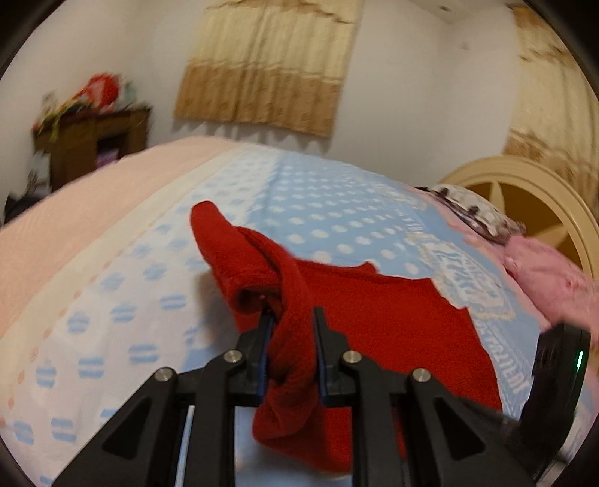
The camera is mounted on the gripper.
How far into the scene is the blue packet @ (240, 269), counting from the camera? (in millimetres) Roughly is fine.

This image doesn't seem to have a blue packet in it.

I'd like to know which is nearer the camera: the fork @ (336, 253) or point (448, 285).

This photo doesn't show any fork.

Need depth of point (298, 79) from the camera. (in millimetres) Roughly is fine.

Somewhere near 1611 millimetres.

